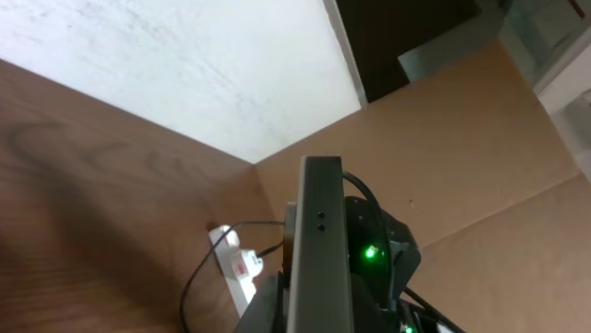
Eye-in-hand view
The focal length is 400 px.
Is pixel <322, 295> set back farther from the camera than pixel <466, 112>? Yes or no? no
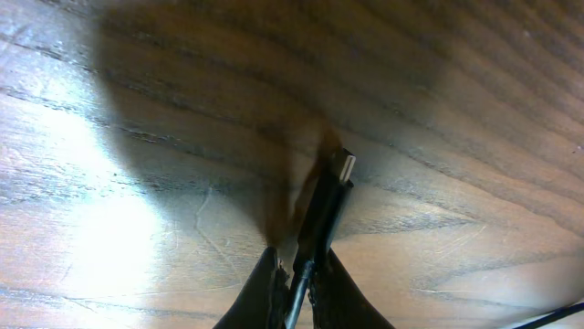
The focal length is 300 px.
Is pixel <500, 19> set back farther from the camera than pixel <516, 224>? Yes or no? no
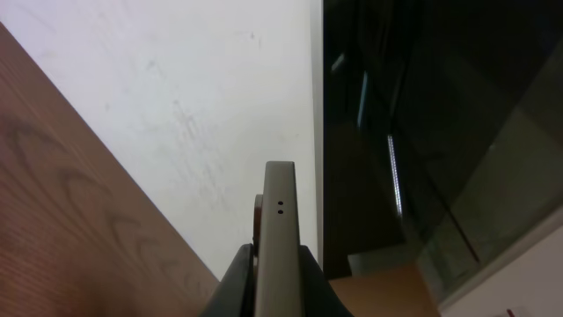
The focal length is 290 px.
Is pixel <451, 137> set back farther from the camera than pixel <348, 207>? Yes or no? no
